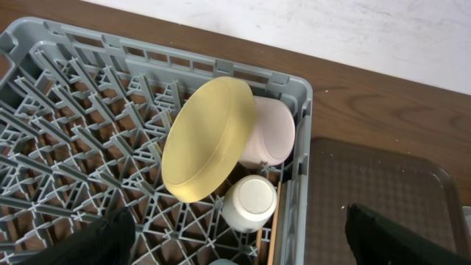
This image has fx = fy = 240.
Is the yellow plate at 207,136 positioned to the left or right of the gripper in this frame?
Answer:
left
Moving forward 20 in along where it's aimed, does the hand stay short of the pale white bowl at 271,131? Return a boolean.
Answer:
False
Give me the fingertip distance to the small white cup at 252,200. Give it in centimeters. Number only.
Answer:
21
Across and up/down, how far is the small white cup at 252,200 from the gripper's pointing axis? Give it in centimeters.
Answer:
2 to the right, 13 down
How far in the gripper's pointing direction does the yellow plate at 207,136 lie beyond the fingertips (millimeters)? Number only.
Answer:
185
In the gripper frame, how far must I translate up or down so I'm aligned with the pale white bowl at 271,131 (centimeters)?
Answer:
8 down
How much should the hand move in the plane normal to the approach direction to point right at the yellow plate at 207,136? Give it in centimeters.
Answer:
4 to the left, 6 down
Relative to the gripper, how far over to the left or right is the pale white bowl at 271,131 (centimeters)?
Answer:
5 to the right
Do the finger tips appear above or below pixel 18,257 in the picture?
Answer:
Above
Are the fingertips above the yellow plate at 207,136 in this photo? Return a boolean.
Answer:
False
